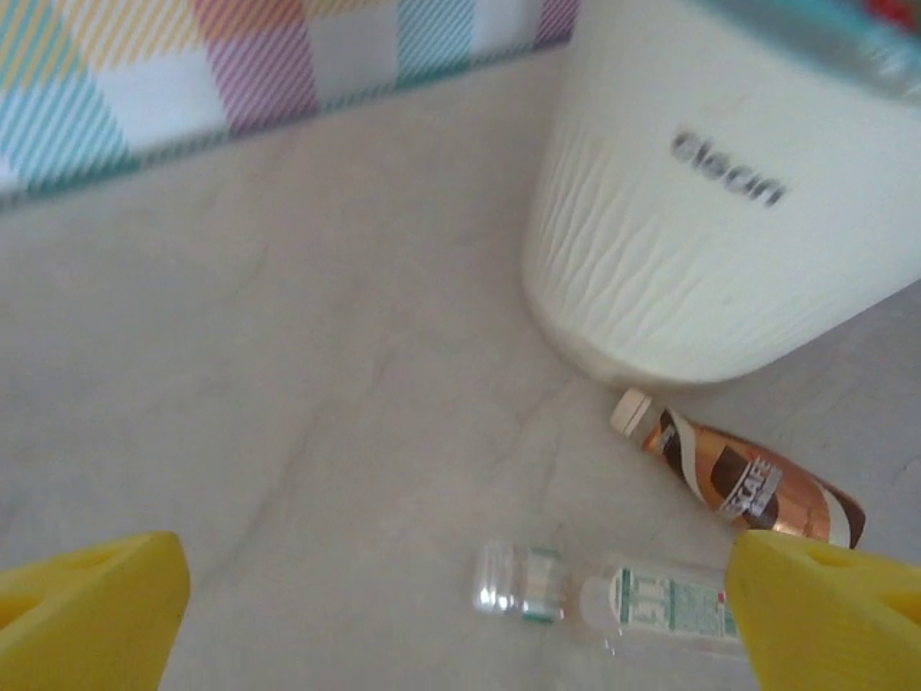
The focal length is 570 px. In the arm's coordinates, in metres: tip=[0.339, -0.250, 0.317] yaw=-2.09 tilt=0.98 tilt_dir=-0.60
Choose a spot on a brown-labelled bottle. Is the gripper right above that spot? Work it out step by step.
Brown-labelled bottle: at (756, 488)
Spot straight below the gripper: (399, 642)
Error right in the image ~ 0.222 m
Error up in the image ~ 0.083 m
Image right, in the arm's axes = (cos(yaw), sin(yaw)) = (cos(-2.09), sin(-2.09)) = (-0.496, -0.868)
Image up, in the arm's axes = (-sin(yaw), cos(yaw)) = (0.868, -0.496)
Move = error right * image right + error up * image up = 0.222 * (-0.496, -0.868) + 0.083 * (0.868, -0.496) = (-0.038, -0.234) m
Target = tip + move = (0.339, -0.250) + (-0.038, -0.234) = (0.301, -0.484) m
Length of the move = sqrt((-0.038)**2 + (-0.234)**2) = 0.237 m
Lined up (within 0.02 m)? 0.237 >= 0.02, so no
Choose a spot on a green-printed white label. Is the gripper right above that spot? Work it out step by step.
Green-printed white label: at (648, 601)
Spot straight below the gripper: (399, 642)
Error right in the image ~ 0.137 m
Error up in the image ~ 0.017 m
Image right, in the arm's axes = (cos(yaw), sin(yaw)) = (cos(-2.09), sin(-2.09)) = (-0.496, -0.868)
Image up, in the arm's axes = (-sin(yaw), cos(yaw)) = (0.868, -0.496)
Move = error right * image right + error up * image up = 0.137 * (-0.496, -0.868) + 0.017 * (0.868, -0.496) = (-0.053, -0.127) m
Target = tip + move = (0.339, -0.250) + (-0.053, -0.127) = (0.286, -0.377) m
Length of the move = sqrt((-0.053)**2 + (-0.127)**2) = 0.138 m
Lined up (within 0.02 m)? 0.138 >= 0.02, so no
